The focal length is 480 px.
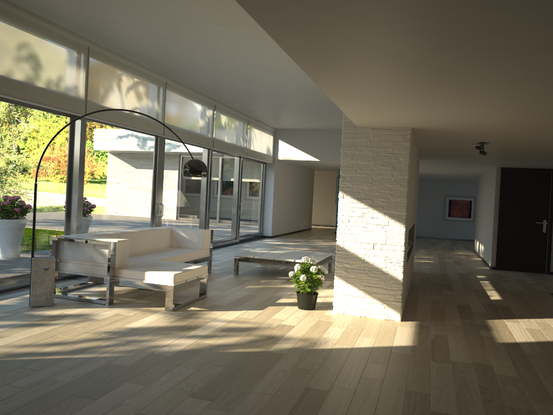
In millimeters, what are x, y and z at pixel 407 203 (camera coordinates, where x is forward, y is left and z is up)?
(4831, -1321, -27)

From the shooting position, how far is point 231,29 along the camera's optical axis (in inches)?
213

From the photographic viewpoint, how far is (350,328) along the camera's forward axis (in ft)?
14.7

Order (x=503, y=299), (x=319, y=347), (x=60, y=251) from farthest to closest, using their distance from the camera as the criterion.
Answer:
1. (x=503, y=299)
2. (x=60, y=251)
3. (x=319, y=347)

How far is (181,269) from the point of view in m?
5.05

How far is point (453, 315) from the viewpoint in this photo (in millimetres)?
5220

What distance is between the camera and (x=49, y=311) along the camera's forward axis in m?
4.53

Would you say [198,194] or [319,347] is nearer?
[319,347]

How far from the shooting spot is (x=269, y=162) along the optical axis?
13018 millimetres

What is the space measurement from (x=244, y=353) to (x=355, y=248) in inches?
72.0

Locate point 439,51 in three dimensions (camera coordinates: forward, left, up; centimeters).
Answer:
(235, -80, 74)

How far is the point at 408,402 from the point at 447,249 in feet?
34.7

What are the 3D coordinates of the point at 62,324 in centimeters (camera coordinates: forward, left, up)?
(413, 185, -106)

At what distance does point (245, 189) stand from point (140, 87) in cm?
529

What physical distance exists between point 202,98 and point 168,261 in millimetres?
4450

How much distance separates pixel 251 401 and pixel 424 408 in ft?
3.33

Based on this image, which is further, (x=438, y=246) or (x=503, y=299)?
(x=438, y=246)

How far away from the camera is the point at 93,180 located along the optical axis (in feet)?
21.0

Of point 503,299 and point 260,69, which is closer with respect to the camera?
point 503,299

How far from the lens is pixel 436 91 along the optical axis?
10.4ft

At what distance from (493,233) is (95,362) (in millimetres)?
7975

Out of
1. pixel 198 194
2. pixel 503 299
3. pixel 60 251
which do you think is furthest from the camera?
pixel 198 194

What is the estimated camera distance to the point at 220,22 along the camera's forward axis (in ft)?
17.1
